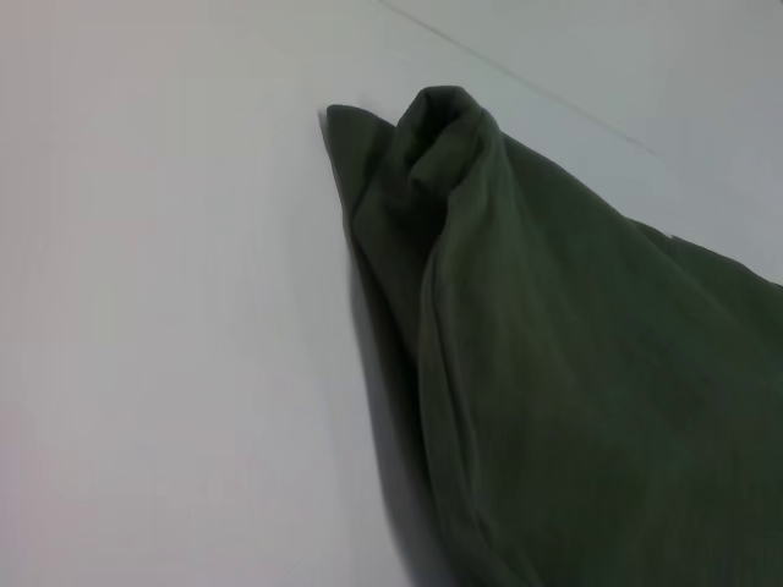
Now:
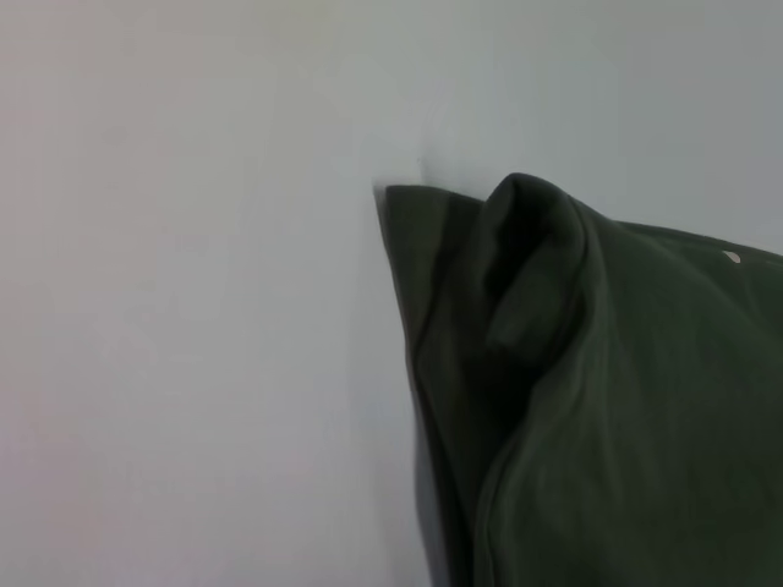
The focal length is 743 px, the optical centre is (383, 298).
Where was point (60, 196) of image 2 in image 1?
out of view
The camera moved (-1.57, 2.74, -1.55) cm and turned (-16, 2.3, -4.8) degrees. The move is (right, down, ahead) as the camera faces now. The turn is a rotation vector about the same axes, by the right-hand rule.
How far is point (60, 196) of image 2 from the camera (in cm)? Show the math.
Same point in image 1: out of view, so can't triangulate
Estimated depth ≈ 15.8 cm
